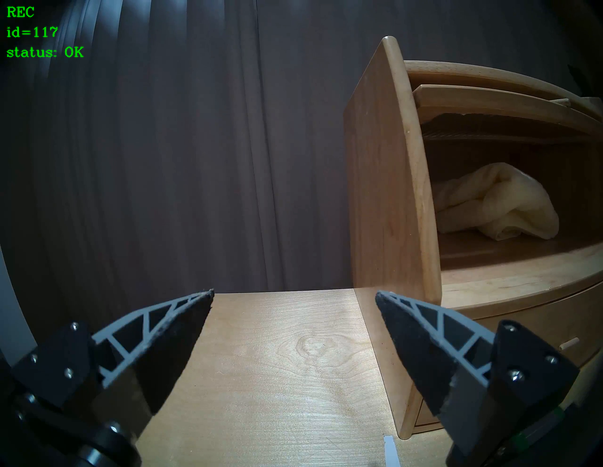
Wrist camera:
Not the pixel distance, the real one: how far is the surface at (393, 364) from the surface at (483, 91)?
28 centimeters

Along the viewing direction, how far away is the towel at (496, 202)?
24 centimeters

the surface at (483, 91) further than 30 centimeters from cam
no

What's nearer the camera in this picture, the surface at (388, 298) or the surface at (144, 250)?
the surface at (388, 298)

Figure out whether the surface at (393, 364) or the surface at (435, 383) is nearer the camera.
the surface at (435, 383)

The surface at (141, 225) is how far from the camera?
109 centimeters

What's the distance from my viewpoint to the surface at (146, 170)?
104 centimeters

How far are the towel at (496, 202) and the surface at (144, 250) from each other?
137 centimeters

